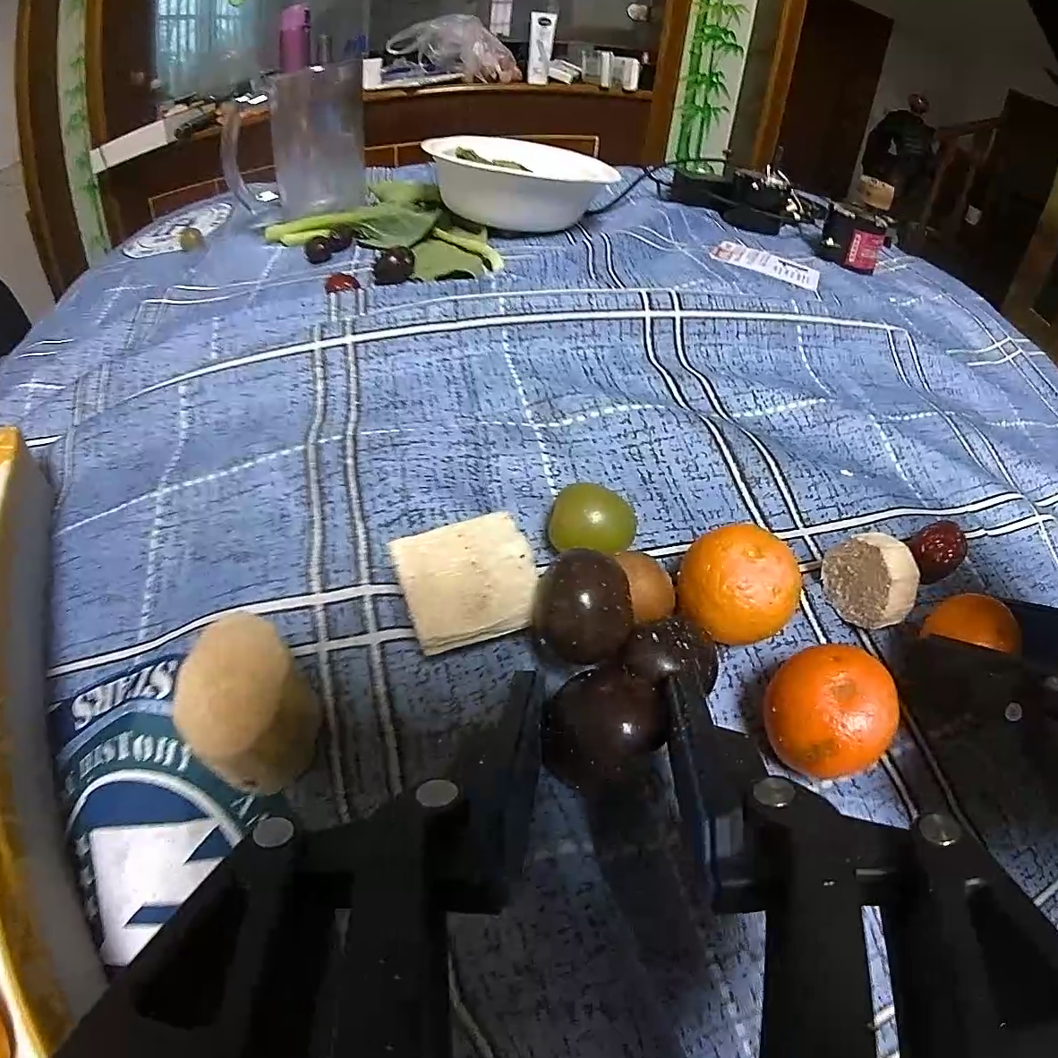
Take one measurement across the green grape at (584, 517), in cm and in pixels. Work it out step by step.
True span: about 2.6 cm
Endpoints: (548, 516), (636, 519)
Span in the image = sqrt((636 - 548)^2 + (519 - 516)^2) = 88 px
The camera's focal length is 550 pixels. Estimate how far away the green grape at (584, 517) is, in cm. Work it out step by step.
Distance from the camera = focal length * true span / span in the image = 550 * 2.6 / 88 = 16.2 cm
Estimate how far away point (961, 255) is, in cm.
234.8
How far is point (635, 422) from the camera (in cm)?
21.5
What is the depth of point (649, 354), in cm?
25.8
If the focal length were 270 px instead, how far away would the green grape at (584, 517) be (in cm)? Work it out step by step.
Distance from the camera = focal length * true span / span in the image = 270 * 2.6 / 88 = 8.0 cm
